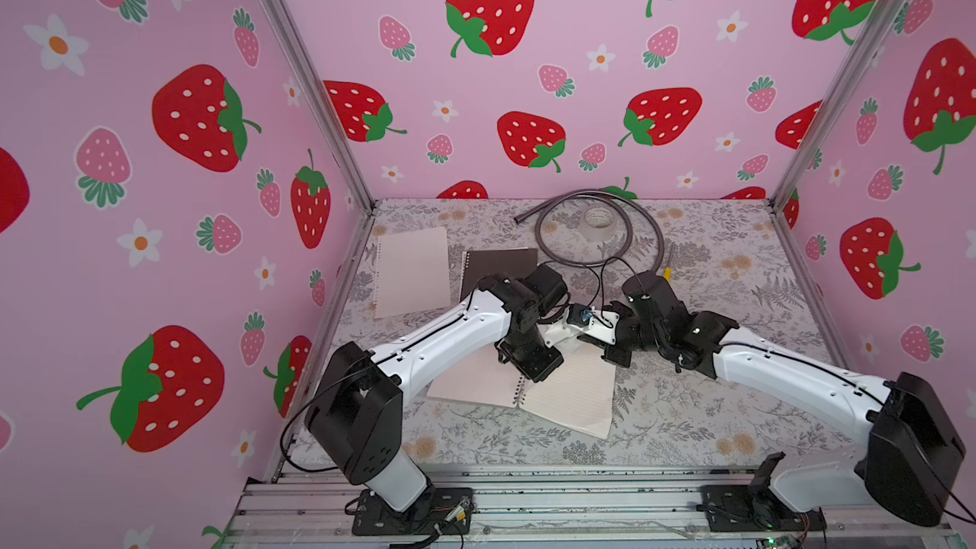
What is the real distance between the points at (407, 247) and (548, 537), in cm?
73.7
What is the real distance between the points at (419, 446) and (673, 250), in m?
0.747
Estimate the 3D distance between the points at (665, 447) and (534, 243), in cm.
57.1
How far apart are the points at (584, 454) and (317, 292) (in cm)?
71.2
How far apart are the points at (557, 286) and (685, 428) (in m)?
0.417
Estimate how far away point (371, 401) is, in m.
0.430
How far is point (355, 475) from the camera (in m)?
0.438
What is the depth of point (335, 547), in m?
0.726
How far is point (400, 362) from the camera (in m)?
0.470
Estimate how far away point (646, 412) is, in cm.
87.0
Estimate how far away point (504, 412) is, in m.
0.870
